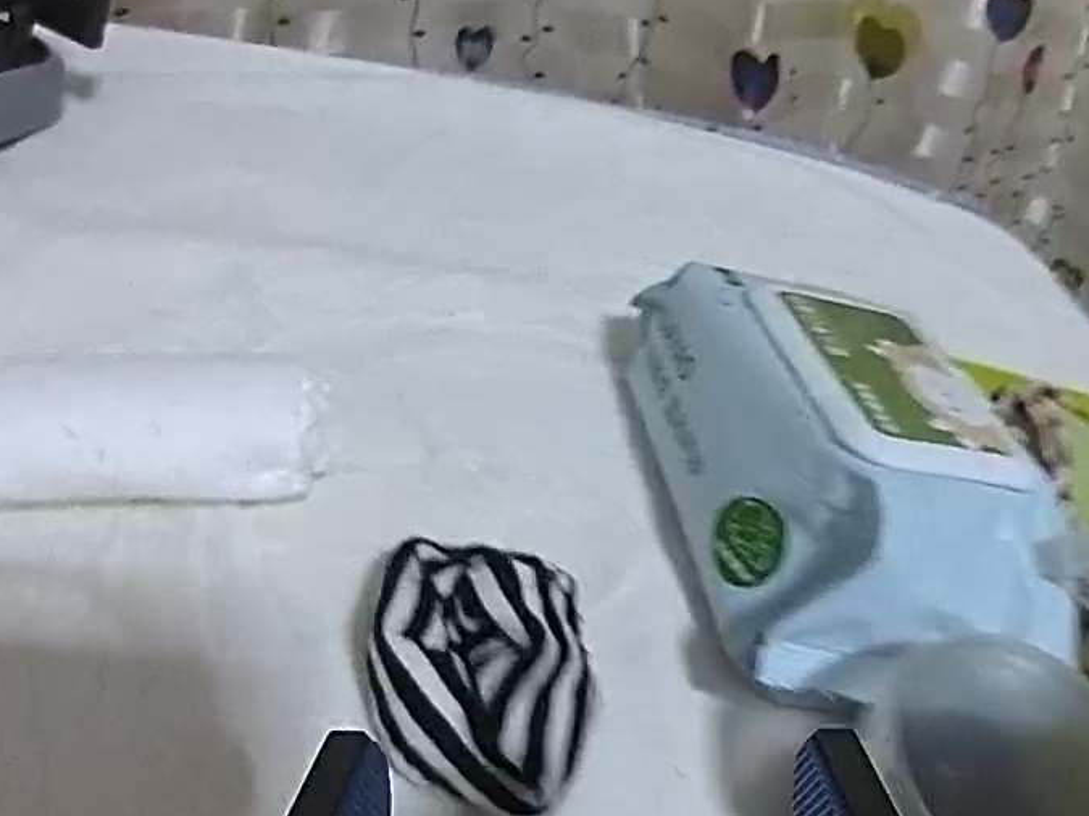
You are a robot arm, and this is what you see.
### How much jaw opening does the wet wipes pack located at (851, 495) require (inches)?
3.9 inches

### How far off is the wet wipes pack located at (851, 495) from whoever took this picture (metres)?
0.228 metres

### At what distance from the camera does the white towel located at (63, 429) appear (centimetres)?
22.9 centimetres

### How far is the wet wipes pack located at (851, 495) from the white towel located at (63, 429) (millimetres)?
196 millimetres

